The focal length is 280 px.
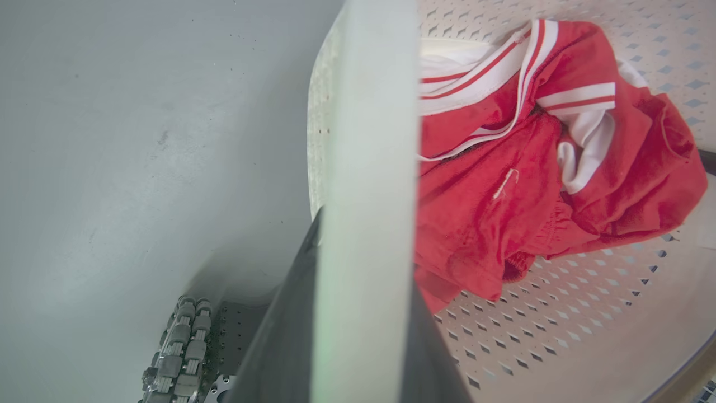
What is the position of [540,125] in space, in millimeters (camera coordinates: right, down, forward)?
(149, -55, 219)

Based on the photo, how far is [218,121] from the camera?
27.4 centimetres

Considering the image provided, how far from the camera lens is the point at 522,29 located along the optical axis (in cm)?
21.2

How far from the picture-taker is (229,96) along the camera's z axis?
10.63 inches

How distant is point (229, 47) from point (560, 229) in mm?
333

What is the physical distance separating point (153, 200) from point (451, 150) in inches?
11.60

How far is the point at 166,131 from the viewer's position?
26.3 cm

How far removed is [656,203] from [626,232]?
3.1cm

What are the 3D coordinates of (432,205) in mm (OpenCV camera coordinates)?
(62, 10, 226)

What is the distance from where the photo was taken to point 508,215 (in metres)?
0.225

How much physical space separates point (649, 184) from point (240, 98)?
34.7 cm

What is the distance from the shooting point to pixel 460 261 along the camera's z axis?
8.94 inches

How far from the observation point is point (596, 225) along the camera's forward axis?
211mm

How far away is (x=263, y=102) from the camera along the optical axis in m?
0.281

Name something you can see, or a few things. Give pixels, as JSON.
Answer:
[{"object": "white handle", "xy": [366, 168]}]

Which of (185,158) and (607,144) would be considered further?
(185,158)

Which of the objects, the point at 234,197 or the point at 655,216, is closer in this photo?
the point at 655,216
